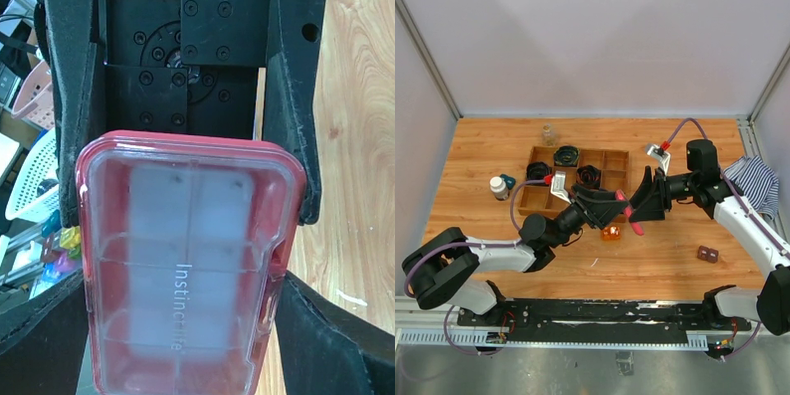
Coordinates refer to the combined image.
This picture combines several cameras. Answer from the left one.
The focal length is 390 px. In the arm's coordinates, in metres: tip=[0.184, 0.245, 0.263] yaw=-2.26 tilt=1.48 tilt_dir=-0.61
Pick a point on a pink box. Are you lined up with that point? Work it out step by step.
Pink box: pixel (174, 281)
Going straight down, the gripper lands at: (184, 279)
Gap right in the picture: about 0.012 m, ignoring height (the point only appears left of the landing spot because of the viewpoint)
Gap up in the picture: about -0.011 m
Picture right, in the arm's axes = (cos(yaw), sin(yaw)) = (cos(-2.26), sin(-2.26)) = (-0.636, -0.772)
Picture up, in the arm's axes = (-sin(yaw), cos(yaw)) = (0.772, -0.636)
Move = gap right * picture right + gap up * picture up = 0.012 * (-0.636, -0.772) + (-0.011) * (0.772, -0.636) = (-0.016, -0.002) m
Target = tip + move = (0.184, 0.245) + (-0.016, -0.002) = (0.168, 0.243) m
Length of the move = sqrt((-0.016)^2 + (-0.002)^2) = 0.016 m
Lined up (within 0.02 m)? 0.016 < 0.02, so yes
